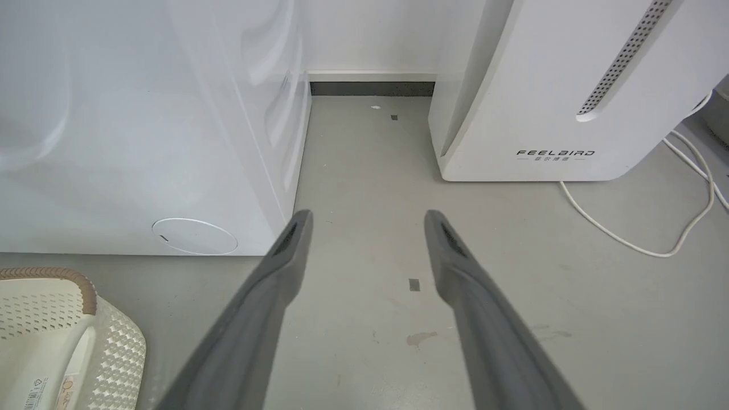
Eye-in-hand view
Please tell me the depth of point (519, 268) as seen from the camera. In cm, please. Point (519, 268) sits about 47.9cm away.
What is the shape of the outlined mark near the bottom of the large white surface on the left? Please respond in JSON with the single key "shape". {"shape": "oval"}
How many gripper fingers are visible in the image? Two gripper fingers are visible.
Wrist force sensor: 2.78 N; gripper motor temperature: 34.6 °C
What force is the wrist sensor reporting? The wrist sensor is reporting a force of 2.78 N.
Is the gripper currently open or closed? The gripper is open.
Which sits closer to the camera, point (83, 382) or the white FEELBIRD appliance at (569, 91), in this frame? Point (83, 382) is closest.
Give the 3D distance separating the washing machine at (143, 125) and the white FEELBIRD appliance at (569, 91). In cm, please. Looks like 52.4cm.
